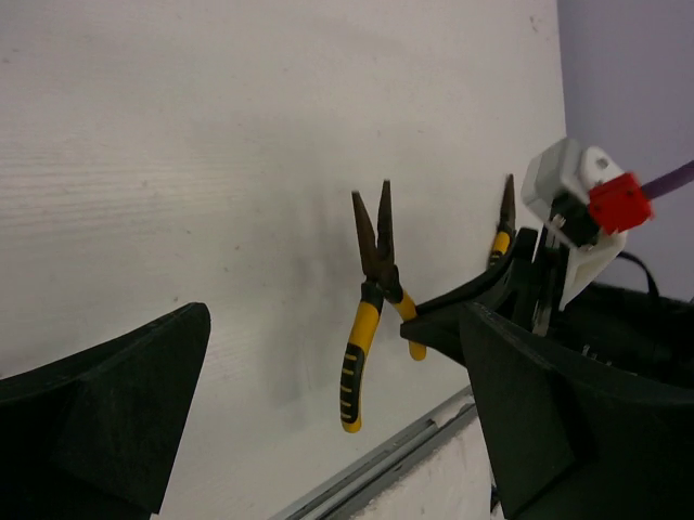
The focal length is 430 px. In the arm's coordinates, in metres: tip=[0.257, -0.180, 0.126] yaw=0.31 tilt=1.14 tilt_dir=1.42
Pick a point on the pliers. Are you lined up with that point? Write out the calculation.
Pliers: pixel (382, 284)
Going straight down, the gripper lands at: (181, 306)
Offset right in the picture ≈ 0.102 m
Offset up in the picture ≈ 0.013 m
Picture right, in the arm's axes = (cos(yaw), sin(yaw)) = (cos(0.31), sin(0.31)) = (0.952, 0.305)
Picture up, in the arm's axes = (-sin(yaw), cos(yaw)) = (-0.305, 0.952)
Move = offset right × picture right + offset up × picture up = 0.102 × (0.952, 0.305) + 0.013 × (-0.305, 0.952) = (0.093, 0.043) m
Goal = tip + move = (0.257, -0.180) + (0.093, 0.043) = (0.350, -0.137) m
Length of the move = √(0.093² + 0.043²) = 0.102 m
Lined up (within 0.02 m)? 0.102 ≥ 0.02, so no
